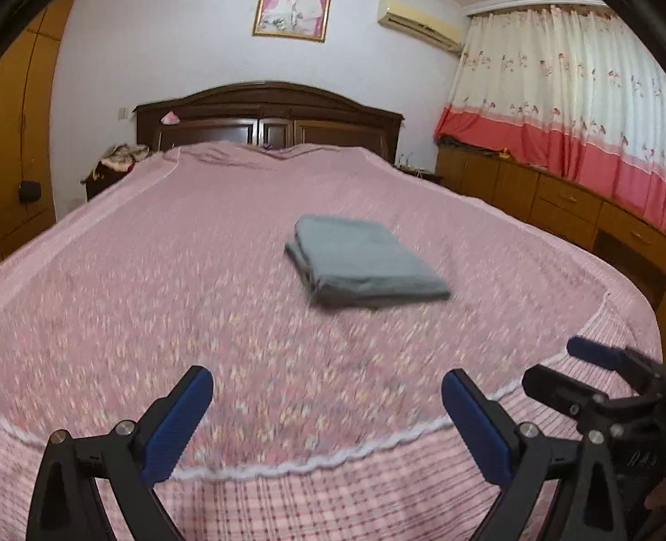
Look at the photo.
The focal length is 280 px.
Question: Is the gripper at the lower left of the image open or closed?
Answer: It is open.

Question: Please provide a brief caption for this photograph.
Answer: A folded grey cloth rests on a pink bedspread in front of robotic grippers.

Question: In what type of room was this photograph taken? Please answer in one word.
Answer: Bedroom

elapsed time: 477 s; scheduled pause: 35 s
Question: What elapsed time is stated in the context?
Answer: 477 s

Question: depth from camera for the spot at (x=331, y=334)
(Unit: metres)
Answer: 0.25

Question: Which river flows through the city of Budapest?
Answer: The Danube

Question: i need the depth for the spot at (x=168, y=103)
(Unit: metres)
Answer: 1.54

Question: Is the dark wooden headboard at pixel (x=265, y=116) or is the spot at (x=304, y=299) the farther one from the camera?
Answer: dark wooden headboard at pixel (x=265, y=116)

